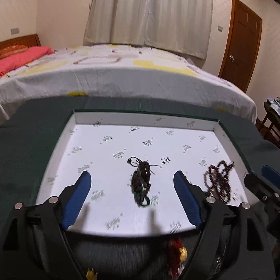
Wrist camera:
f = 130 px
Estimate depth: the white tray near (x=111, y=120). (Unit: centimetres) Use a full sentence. Seen from the camera, the white tray near (x=111, y=120) lies at a depth of 25.8 centimetres.
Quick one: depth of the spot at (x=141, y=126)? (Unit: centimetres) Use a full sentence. In camera coordinates, the spot at (x=141, y=126) has a depth of 27.0 centimetres.
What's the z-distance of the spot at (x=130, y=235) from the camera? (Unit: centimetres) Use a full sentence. Relative to the camera, the spot at (x=130, y=235) sits at a depth of 12.4 centimetres.
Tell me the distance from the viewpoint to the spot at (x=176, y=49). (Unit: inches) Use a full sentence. The spot at (x=176, y=49) lies at roughly 55.1 inches from the camera.
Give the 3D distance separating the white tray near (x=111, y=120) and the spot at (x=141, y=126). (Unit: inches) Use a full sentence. The Euclidean distance from the white tray near (x=111, y=120) to the spot at (x=141, y=126) measures 2.4 inches.
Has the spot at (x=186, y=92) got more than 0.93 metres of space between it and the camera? no
